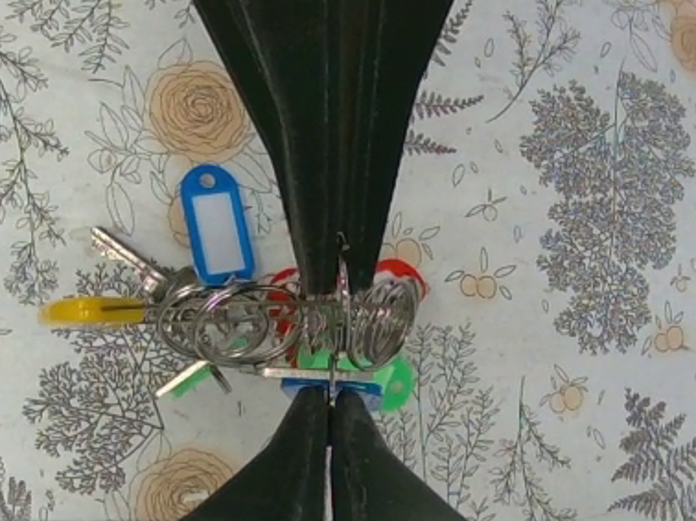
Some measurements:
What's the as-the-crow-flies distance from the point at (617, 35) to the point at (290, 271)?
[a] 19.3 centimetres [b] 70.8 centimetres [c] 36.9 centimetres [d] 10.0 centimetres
a
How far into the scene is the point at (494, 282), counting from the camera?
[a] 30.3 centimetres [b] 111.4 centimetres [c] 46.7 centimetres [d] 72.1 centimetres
a
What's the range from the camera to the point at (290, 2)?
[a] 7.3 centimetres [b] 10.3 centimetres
b
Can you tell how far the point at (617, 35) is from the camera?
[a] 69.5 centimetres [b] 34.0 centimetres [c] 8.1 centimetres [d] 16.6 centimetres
b
